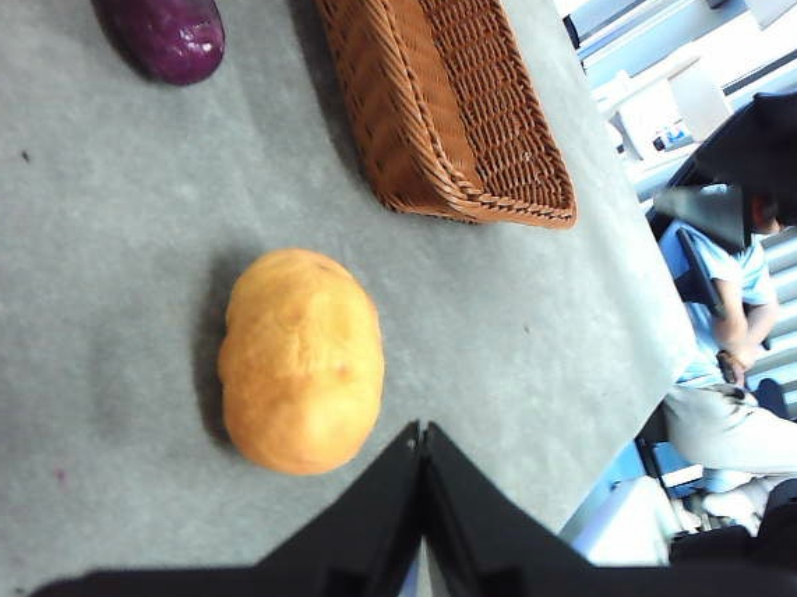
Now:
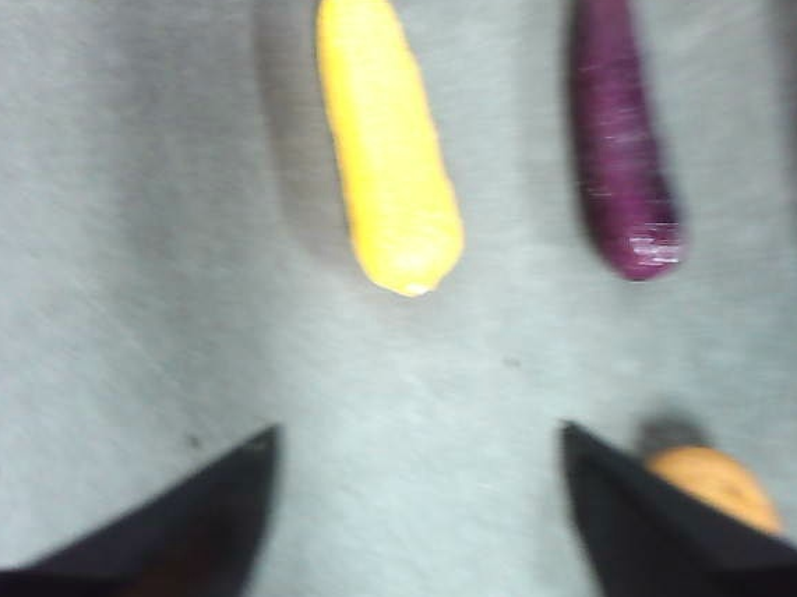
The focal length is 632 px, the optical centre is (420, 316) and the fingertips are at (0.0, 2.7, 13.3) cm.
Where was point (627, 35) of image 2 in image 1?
out of view
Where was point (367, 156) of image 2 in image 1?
out of view
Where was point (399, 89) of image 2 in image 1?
out of view
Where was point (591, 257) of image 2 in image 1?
[120, 64]
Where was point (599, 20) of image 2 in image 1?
out of view
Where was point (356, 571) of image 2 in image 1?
out of view
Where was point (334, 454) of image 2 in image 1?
out of view
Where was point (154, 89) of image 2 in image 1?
out of view
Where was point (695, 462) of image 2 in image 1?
[295, 257]
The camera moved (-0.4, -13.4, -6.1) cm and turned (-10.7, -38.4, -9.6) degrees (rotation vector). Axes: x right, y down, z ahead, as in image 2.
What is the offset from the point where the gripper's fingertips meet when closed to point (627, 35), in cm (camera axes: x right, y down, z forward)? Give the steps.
Match in image 1: out of view, so can't triangulate
Depth by eye ≈ 30.7 cm
Right of the camera ≈ 9.9 cm
Down from the camera ≈ -13.5 cm
From the fingertips = (right, down, depth) − fingertips = (9.9, -13.5, 30.7) − (0.0, 2.7, 13.3) = (9.9, -16.2, 17.4) cm
If I closed now, would that point be between the fingertips? no
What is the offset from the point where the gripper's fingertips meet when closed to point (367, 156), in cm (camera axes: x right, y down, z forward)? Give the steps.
Match in image 1: out of view, so can't triangulate
Depth by eye ≈ 26.2 cm
Right of the camera = (x − centre x) × depth ÷ focal length = (367 − 420) × 26.2 ÷ 632 = -2.2 cm
Down from the camera = (y − centre y) × depth ÷ focal length = (156 − 316) × 26.2 ÷ 632 = -6.6 cm
From the fingertips = (right, down, depth) − fingertips = (-2.2, -6.6, 26.2) − (0.0, 2.7, 13.3) = (-2.2, -9.3, 12.9) cm
If I closed now, would that point be between the fingertips? no
